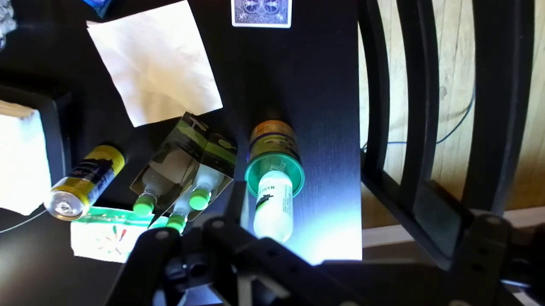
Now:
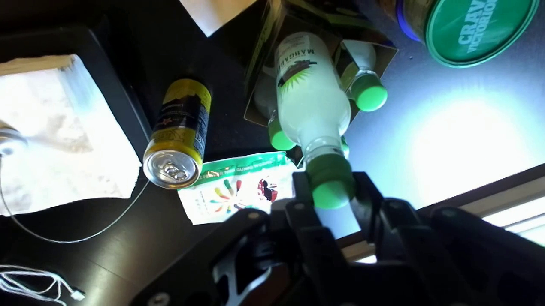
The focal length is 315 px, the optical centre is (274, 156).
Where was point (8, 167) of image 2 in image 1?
out of view
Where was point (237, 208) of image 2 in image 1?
[117, 251]
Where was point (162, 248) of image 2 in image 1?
[39, 269]
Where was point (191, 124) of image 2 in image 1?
[94, 179]
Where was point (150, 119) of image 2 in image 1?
[73, 163]
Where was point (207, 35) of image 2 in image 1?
[134, 126]
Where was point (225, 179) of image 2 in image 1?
[114, 225]
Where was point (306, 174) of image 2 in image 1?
moved
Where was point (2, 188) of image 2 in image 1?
out of view
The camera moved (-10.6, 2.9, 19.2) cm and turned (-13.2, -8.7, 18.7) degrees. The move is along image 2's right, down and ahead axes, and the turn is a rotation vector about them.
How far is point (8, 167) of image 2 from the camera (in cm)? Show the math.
Match in image 1: out of view, so can't triangulate
Depth by eye ≈ 34.8 cm
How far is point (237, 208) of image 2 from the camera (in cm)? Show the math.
Match in image 1: (117, 251)
Lens distortion: small
Corrected for the turn = (117, 251) rotated by (13.2, 8.7, -18.7) degrees = (202, 207)
Parallax in x = 202 - 237 = -35 px
Pixels from centre = 202 - 274 = -72 px
Depth = (focal length * move right - pixels from centre * move ahead) / parallax = (315 * (-10.6) - (-72) * 19.2) / (-35) = (-3339 - (-1382.4)) / (-35) = -1956.6 / (-35) = 55.9 cm
